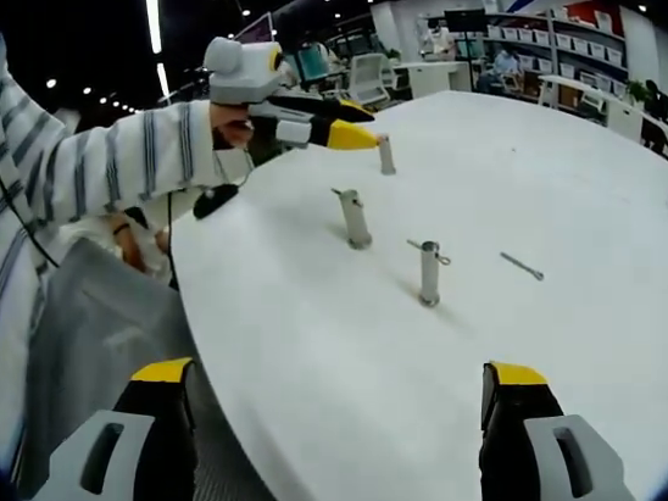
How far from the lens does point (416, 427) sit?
0.455 feet

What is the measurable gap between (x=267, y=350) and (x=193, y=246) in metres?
0.275

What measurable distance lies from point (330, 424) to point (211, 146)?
285mm

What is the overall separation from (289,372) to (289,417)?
4.0 cm

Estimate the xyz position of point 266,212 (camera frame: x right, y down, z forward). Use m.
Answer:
(-0.110, -0.062, 0.409)

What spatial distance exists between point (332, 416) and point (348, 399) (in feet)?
0.058

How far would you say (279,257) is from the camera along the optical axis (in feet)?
1.024

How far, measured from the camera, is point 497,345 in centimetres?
16.3

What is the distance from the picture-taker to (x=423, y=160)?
0.417m

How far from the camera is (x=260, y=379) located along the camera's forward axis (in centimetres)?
19.5

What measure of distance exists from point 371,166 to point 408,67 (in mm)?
3284

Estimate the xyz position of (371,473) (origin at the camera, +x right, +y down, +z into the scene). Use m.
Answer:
(0.025, 0.146, 0.121)

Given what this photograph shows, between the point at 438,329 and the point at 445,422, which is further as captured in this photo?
the point at 438,329

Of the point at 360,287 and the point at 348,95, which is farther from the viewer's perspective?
the point at 348,95

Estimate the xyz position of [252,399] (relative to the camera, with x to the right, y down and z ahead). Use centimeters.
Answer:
(-6.7, 12.3, 18.2)

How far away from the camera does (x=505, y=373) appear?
0.260ft

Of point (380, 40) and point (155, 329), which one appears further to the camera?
point (380, 40)

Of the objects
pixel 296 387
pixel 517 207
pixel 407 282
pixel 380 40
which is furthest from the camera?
pixel 380 40

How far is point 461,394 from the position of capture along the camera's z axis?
0.146 meters

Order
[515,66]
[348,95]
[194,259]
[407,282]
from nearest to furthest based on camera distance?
[407,282], [194,259], [348,95], [515,66]

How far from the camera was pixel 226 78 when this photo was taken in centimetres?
19.6

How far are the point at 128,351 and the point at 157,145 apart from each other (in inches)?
8.74

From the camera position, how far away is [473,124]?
51.5 cm
